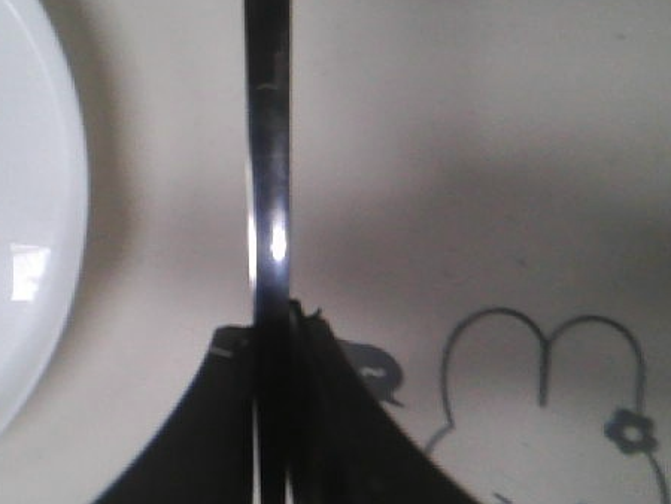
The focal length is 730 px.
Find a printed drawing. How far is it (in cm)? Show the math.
Pixel: (549, 436)
Edge pixels: (446, 424), (656, 441)
Span in pixels = sqrt((656 - 446)**2 + (441 - 424)**2) = 211 px
Actual span ~ 5.0 cm
Distance = focal length * actual span / span in pixels = 730 * 5.0 / 211 = 17.3 cm
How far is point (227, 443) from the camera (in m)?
0.080
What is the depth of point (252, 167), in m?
0.101
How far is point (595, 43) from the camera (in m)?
0.179
